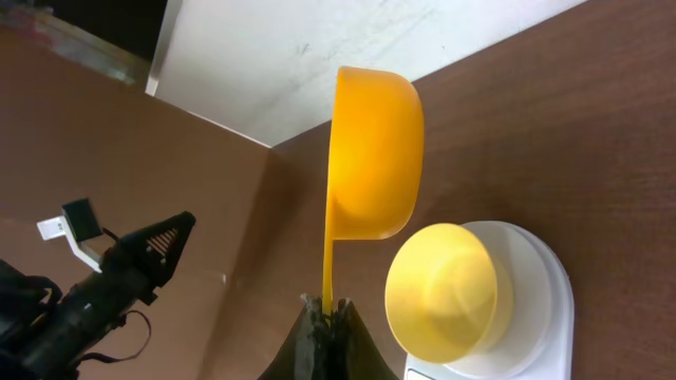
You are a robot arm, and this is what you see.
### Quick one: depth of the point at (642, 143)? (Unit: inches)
About 11.2 in

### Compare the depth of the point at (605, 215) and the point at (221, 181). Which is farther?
The point at (221, 181)

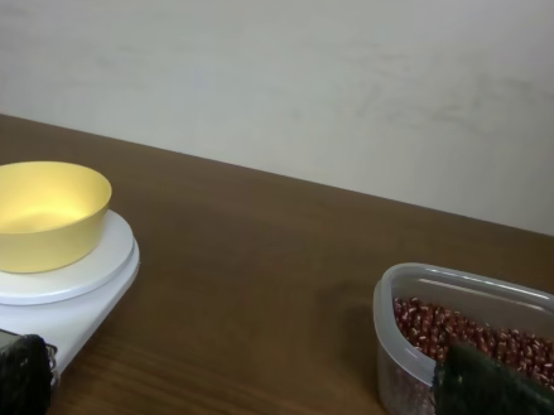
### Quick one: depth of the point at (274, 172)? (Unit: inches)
About 25.2 in

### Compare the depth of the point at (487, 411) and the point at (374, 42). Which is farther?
The point at (374, 42)

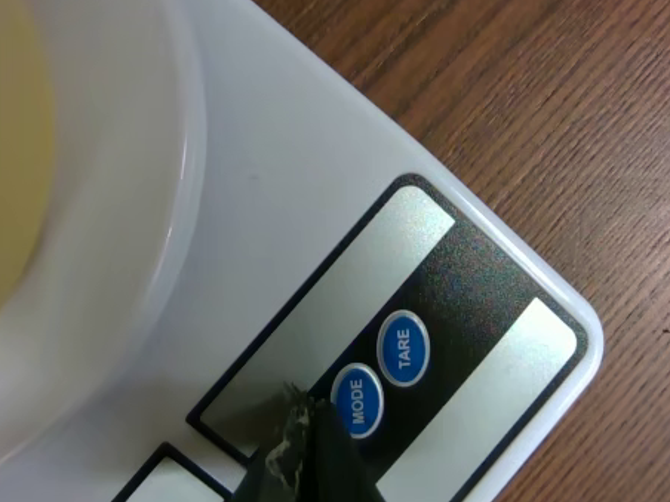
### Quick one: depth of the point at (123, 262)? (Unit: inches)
About 3.3 in

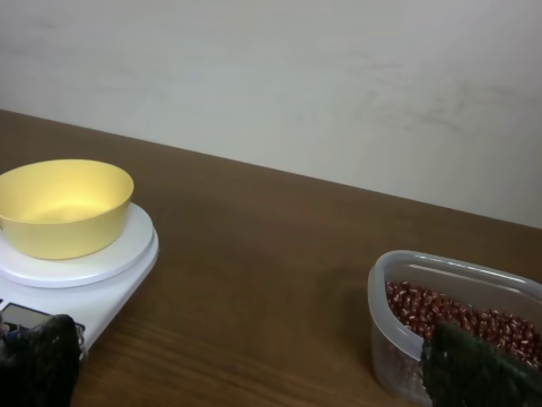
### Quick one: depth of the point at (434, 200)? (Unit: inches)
About 23.9 in

